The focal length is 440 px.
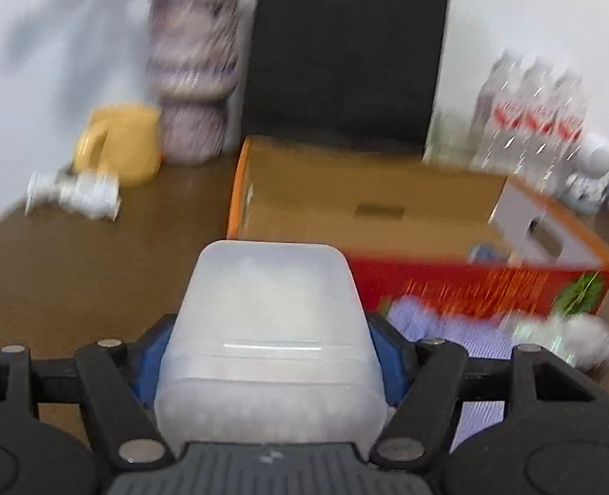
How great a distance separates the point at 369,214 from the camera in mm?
519

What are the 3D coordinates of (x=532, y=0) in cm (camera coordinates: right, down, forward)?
(38.7, -39.5, 57.6)

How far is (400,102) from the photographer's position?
0.558 m

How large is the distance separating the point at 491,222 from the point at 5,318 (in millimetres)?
540

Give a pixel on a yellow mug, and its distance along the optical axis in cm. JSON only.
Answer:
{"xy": [124, 141], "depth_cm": 48.6}

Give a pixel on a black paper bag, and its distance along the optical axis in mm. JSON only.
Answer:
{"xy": [345, 46], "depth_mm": 530}

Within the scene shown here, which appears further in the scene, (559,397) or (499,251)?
(499,251)

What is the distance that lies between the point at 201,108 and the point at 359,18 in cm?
24.7

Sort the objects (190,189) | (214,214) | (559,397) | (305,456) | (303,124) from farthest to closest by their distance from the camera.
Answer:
(303,124), (190,189), (214,214), (559,397), (305,456)

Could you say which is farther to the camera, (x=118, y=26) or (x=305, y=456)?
(x=118, y=26)

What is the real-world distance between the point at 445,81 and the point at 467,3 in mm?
137

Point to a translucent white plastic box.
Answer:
[268,338]

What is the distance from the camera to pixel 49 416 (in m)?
0.213

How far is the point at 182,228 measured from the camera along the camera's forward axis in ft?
1.413

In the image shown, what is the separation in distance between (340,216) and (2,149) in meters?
0.680

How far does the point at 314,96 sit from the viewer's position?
55.8 cm

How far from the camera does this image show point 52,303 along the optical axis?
11.81 inches

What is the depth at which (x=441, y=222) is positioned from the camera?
52.4 cm

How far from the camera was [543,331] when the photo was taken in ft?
0.837

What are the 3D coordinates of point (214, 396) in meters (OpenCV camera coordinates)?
(-0.020, 0.034, 0.094)
